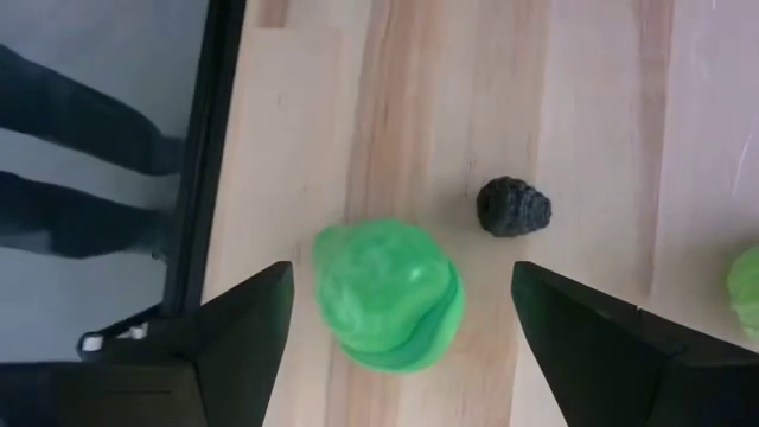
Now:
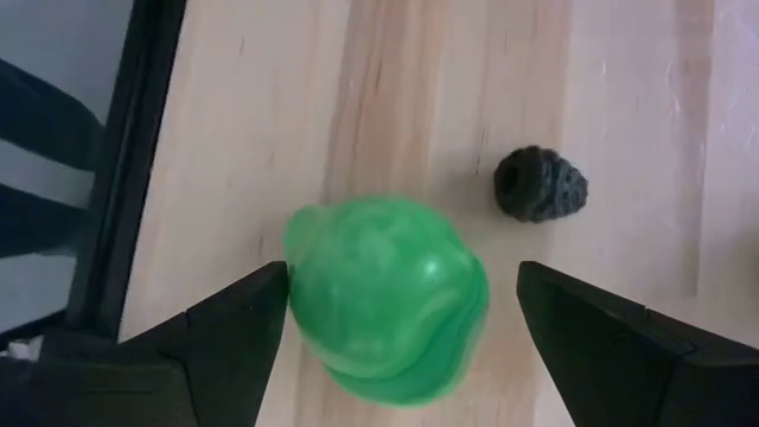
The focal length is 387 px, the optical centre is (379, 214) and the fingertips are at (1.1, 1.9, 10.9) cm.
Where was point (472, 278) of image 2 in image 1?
[448, 281]
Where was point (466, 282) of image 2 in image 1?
[443, 285]
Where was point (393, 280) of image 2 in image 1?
[387, 282]
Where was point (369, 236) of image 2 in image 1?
[370, 249]
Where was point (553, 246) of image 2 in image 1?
[526, 254]
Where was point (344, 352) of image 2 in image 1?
[353, 334]
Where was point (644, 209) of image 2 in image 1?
[605, 223]
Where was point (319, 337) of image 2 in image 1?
[336, 321]
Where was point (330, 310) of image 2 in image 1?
[342, 303]
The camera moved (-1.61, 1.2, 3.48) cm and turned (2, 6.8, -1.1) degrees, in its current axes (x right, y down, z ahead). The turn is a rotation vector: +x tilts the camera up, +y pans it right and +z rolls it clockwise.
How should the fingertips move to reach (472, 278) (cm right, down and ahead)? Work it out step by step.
Match in image 1: (448, 281)
Lens distortion: small
Corrected for the turn = (448, 281) rotated by (-2, -6.8, 1.1) degrees = (400, 295)
Parallax in x = 400 − 472 = -72 px
Pixels from centre = 400 − 379 = 21 px
Depth = (focal length × move right − pixels from centre × move ahead) ÷ parallax = (387 × (-1.61) − 21 × 3.48) ÷ (-72) = (-623.07 − 73.08) ÷ (-72) = -696.15 ÷ (-72) = 9.7 cm
Right of the camera = (x − centre x) × depth ÷ focal length = (472 − 379) × 9.7 ÷ 387 = 2.3 cm
Down from the camera = (y − centre y) × depth ÷ focal length = (278 − 214) × 9.7 ÷ 387 = 1.6 cm
Offset = (right, down, depth) − fingertips = (2.3, 1.6, 9.7) − (1.1, 1.9, 10.9) = (1.2, -0.3, -1.2) cm
Between the fingers? yes
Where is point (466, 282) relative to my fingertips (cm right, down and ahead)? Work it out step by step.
Match in image 1: (443, 285)
Lens distortion: small
Corrected for the turn = (443, 285) rotated by (-2, -6.8, 1.1) degrees = (395, 299)
Parallax in x = 395 − 466 = -71 px
Pixels from centre = 395 − 379 = 16 px
Depth = (focal length × move right − pixels from centre × move ahead) ÷ parallax = (387 × (-1.61) − 16 × 3.48) ÷ (-71) = (-623.07 − 55.68) ÷ (-71) = -678.75 ÷ (-71) = 9.6 cm
Right of the camera = (x − centre x) × depth ÷ focal length = (466 − 379) × 9.6 ÷ 387 = 2.2 cm
Down from the camera = (y − centre y) × depth ÷ focal length = (282 − 214) × 9.6 ÷ 387 = 1.7 cm
Offset = (right, down, depth) − fingertips = (2.2, 1.7, 9.6) − (1.1, 1.9, 10.9) = (1.1, -0.2, -1.3) cm
Between the fingers? yes
